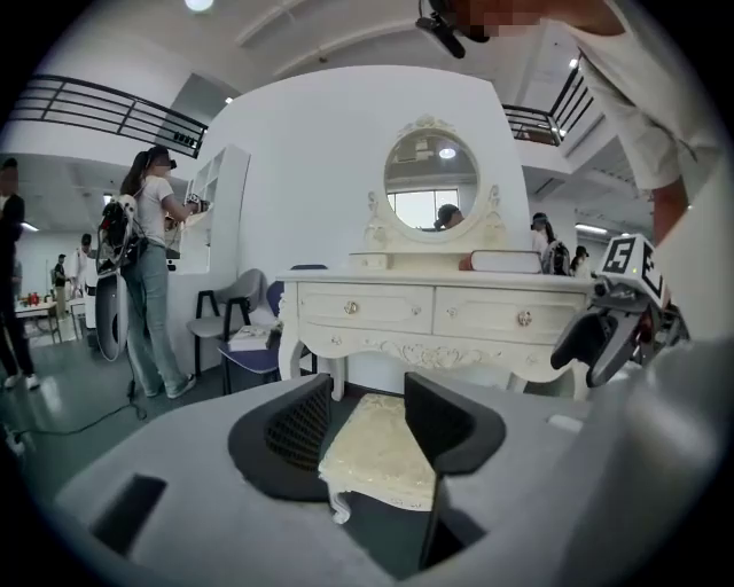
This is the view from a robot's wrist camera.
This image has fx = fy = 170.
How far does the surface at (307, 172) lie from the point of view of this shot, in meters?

0.970 m

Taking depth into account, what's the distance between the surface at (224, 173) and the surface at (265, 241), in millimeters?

772 mm

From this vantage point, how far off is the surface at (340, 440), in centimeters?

28.1 cm

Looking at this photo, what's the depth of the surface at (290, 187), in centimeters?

102.7 cm

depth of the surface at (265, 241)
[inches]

44.8 in

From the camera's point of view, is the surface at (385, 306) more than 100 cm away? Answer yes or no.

No

